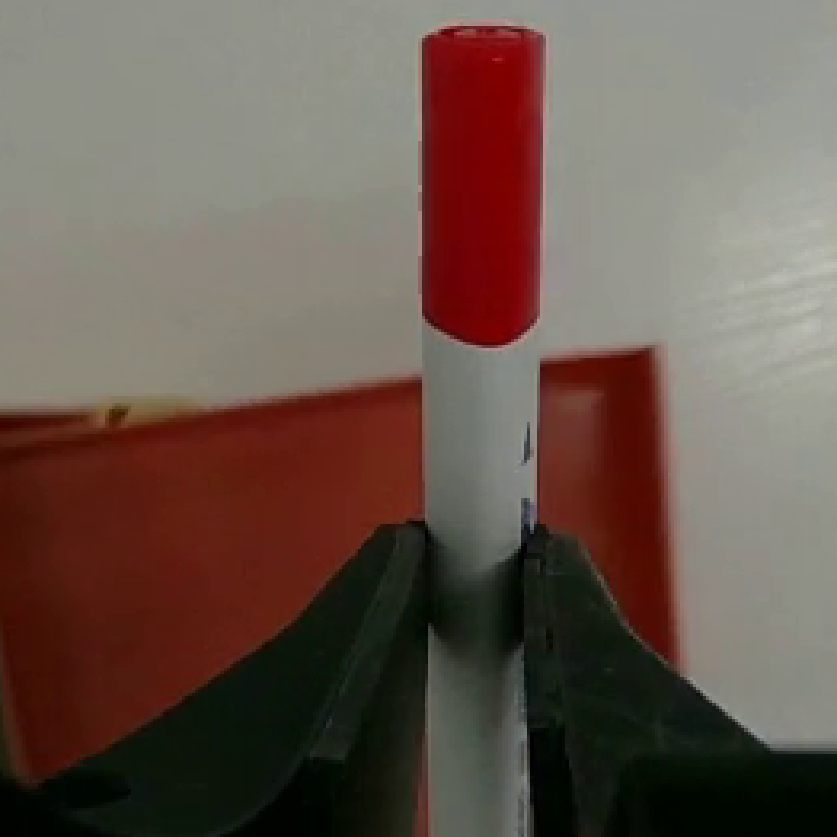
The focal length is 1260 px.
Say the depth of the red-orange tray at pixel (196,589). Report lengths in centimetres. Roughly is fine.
31 centimeters
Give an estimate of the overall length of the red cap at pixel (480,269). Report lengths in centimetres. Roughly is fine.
3 centimeters
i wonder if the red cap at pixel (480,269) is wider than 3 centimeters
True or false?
False
